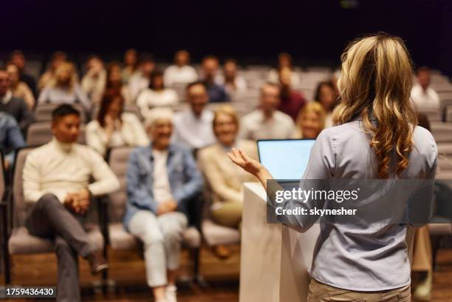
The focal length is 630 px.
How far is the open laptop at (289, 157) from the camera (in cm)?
236.3
